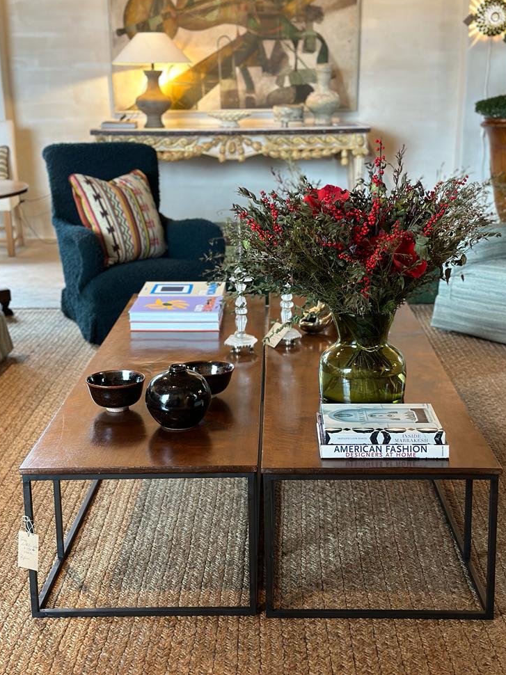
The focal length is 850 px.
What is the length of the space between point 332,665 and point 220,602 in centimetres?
34

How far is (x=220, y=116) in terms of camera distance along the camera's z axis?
5.67 metres

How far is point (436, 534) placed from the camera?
2322 mm

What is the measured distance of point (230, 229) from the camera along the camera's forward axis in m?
2.27

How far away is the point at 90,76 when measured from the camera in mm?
5968

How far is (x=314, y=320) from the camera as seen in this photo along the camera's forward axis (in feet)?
9.21

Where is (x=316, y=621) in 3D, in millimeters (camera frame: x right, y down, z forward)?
(146, 655, 1954)

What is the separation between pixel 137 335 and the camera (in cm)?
283

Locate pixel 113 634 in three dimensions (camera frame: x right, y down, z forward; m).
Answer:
(-0.32, 0.67, 1.92)

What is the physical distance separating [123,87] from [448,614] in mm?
4844

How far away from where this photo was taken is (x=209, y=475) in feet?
6.15

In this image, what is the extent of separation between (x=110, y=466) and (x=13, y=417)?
56.0 inches

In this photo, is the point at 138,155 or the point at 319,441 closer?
the point at 319,441

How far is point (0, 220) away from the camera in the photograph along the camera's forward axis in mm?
6138

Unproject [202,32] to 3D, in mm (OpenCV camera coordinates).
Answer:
(-344, -2097, 5820)

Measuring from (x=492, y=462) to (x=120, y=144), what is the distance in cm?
300

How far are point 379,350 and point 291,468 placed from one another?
0.39 m

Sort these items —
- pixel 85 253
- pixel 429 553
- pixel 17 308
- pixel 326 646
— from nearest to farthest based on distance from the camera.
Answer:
pixel 326 646 < pixel 429 553 < pixel 85 253 < pixel 17 308

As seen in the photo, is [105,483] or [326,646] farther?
[105,483]

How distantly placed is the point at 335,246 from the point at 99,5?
4.68 m

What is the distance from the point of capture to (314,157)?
5.80m

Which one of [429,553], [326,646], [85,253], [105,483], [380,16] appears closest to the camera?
[326,646]
